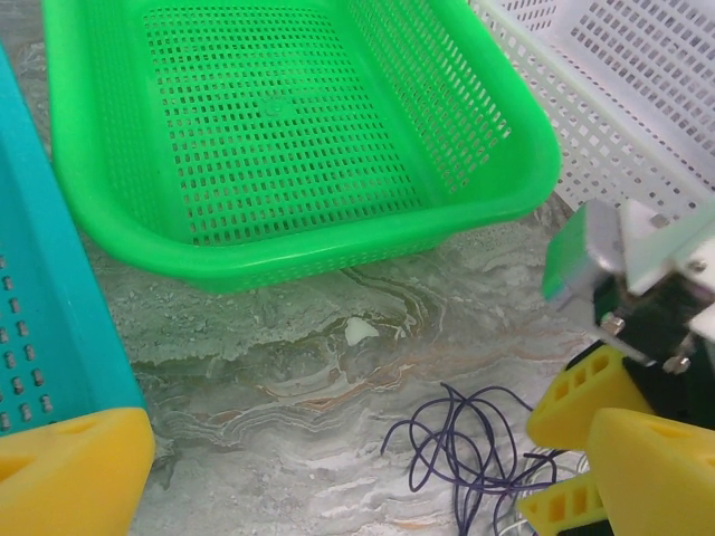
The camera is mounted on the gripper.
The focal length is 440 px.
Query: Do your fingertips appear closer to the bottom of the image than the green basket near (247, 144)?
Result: Yes.
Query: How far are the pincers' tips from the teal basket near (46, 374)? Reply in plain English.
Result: The Euclidean distance from the gripper fingertips to the teal basket near (46, 374) is 21 cm.
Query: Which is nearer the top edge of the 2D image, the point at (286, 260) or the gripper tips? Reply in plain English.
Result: The point at (286, 260) is nearer the top of the 2D image than the gripper tips.
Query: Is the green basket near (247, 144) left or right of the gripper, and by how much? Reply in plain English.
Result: Laterally, the green basket near (247, 144) lies away from the gripper tips by 9 cm left.
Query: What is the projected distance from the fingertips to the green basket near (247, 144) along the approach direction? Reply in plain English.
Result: Depth-wise, along the approach, the green basket near (247, 144) lies in front of the fingers by 27 cm.
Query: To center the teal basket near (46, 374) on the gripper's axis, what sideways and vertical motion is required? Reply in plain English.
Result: Aligning the claw with the teal basket near (46, 374) in the end effector's frame takes 17 cm left and 8 cm down.
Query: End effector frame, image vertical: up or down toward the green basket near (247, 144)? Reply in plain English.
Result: To be aimed dead at the green basket near (247, 144), I should move in my camera view up.
